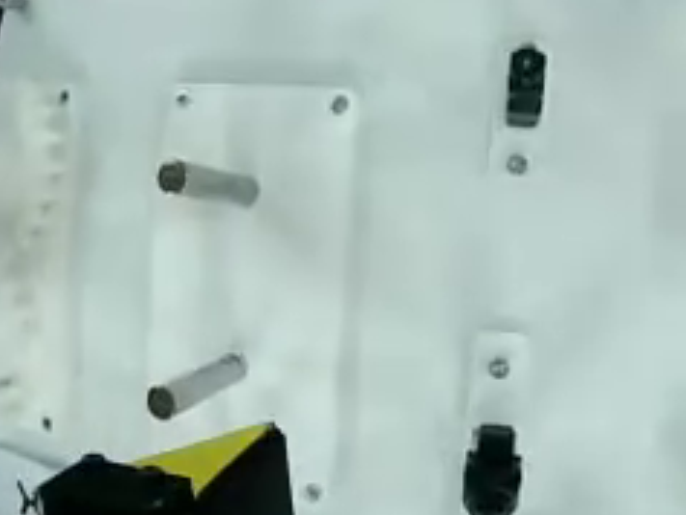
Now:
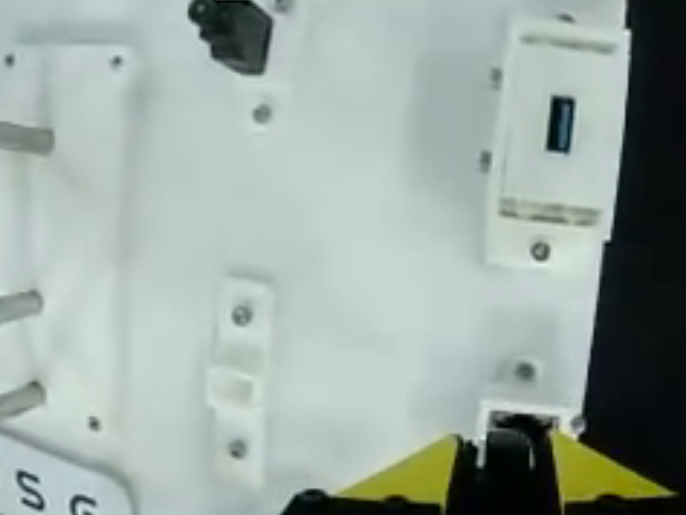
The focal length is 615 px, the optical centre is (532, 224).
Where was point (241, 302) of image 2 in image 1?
[499, 353]
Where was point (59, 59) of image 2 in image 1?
[255, 100]
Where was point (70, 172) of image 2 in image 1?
[282, 223]
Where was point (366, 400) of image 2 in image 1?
[621, 435]
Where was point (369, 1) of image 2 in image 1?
[609, 57]
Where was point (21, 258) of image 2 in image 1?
[213, 318]
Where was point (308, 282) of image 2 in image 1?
[566, 328]
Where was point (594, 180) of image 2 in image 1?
out of view
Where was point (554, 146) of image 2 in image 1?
out of view
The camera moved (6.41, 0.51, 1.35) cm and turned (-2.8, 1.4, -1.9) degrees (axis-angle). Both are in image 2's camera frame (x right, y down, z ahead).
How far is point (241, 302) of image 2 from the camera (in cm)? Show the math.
In image 1: (499, 353)
Lens distortion: too large to triangulate
Estimated depth ~ 15.3 cm
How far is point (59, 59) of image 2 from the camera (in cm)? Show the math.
In image 1: (255, 100)
Lens distortion: too large to triangulate
Estimated depth ~ 14.3 cm
